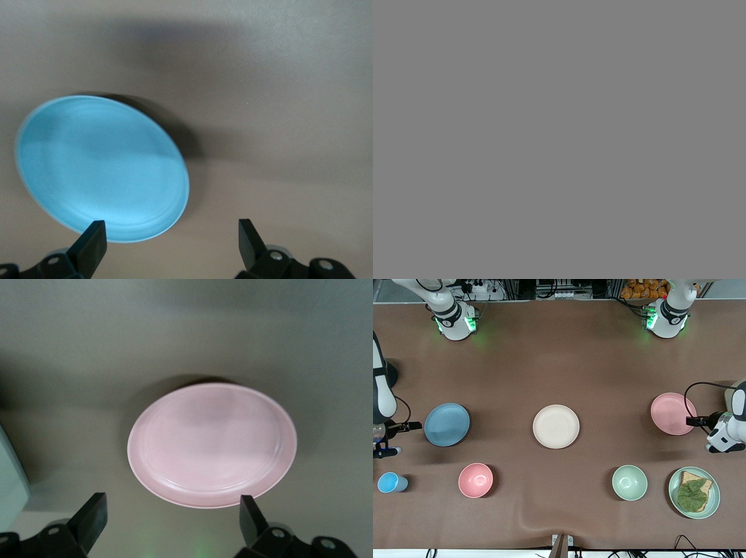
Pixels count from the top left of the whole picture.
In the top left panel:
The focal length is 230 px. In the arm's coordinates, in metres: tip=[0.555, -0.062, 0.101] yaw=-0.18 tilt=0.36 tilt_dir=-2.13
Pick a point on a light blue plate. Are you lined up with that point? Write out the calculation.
Light blue plate: at (103, 169)
Going straight down, the gripper lands at: (190, 150)
Gap right in the image ≈ -0.110 m
Gap up in the image ≈ -0.028 m
Image right, in the arm's axes = (cos(yaw), sin(yaw)) = (cos(-0.18), sin(-0.18)) = (0.984, -0.179)
Image up, in the arm's axes = (-sin(yaw), cos(yaw)) = (0.179, 0.984)
Move = gap right * image right + gap up * image up = -0.110 * (0.984, -0.179) + (-0.028) * (0.179, 0.984) = (-0.113, -0.008) m
New position = tip + move = (0.555, -0.062) + (-0.113, -0.008) = (0.442, -0.070) m
Distance to move = sqrt((-0.113)^2 + (-0.008)^2) = 0.113 m
Lined up (within 0.02 m)? 0.113 >= 0.02, so no
